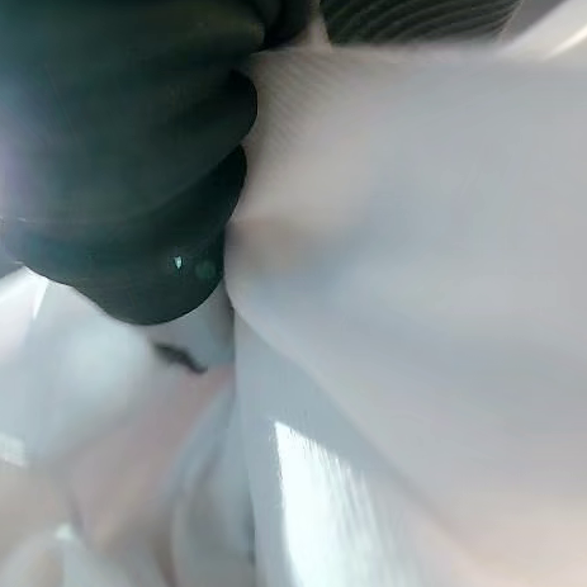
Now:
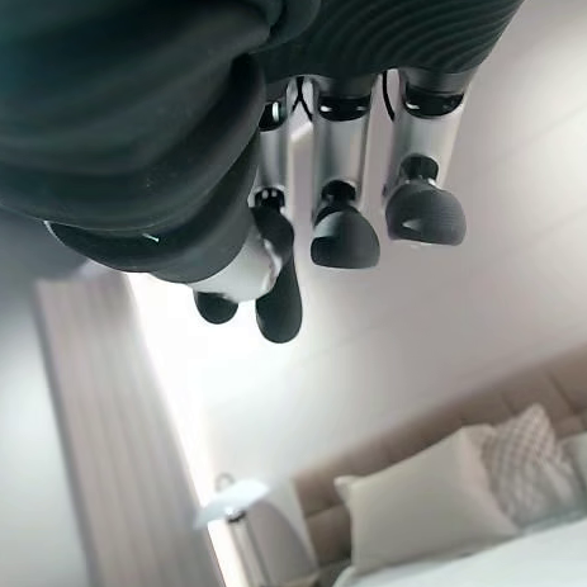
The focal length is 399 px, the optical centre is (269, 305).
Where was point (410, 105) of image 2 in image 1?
moved
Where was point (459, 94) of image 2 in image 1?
moved
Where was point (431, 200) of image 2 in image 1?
moved
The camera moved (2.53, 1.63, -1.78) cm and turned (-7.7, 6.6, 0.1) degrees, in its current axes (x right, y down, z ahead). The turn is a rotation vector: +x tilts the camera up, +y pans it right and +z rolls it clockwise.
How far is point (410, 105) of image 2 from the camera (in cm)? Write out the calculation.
Match in image 1: it moved, so can't triangulate
Estimated depth ≈ 12.3 cm
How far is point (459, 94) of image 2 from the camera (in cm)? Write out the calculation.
Match in image 1: it moved, so can't triangulate
Estimated depth ≈ 11.9 cm
